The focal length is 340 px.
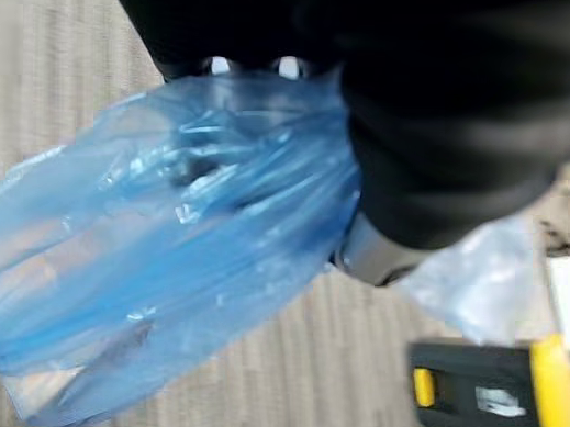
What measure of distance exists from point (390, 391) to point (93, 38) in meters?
1.173

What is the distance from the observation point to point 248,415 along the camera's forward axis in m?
0.733

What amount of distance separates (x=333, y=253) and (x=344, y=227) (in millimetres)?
13

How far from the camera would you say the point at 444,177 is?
59 millimetres

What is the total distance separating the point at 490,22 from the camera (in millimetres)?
43

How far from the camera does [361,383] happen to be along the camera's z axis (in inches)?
38.19

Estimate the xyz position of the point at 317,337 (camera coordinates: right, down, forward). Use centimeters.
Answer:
(8.6, 32.5, 89.1)

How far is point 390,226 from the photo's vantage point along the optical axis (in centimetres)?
8.1

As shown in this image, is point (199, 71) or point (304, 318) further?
point (304, 318)

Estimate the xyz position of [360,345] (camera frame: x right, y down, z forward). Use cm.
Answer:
(22.3, 38.8, 99.3)

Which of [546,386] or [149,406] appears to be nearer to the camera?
[149,406]

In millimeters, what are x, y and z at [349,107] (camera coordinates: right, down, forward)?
(12, -20, 64)

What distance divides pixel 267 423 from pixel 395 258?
80.5cm

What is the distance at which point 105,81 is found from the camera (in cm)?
66.2

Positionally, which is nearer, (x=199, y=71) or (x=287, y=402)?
(x=199, y=71)

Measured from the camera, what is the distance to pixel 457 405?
1151mm

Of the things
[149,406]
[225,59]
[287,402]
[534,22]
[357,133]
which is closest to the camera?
[534,22]

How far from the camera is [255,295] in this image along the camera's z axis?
0.118 m

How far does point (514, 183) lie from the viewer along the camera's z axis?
58mm

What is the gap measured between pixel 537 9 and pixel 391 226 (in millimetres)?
50

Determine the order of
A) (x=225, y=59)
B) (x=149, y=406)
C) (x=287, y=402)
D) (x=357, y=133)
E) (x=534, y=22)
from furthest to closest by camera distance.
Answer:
(x=287, y=402) > (x=149, y=406) > (x=225, y=59) > (x=357, y=133) > (x=534, y=22)

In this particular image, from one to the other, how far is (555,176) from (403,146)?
3.1 centimetres

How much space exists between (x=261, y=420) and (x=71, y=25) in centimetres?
85.5
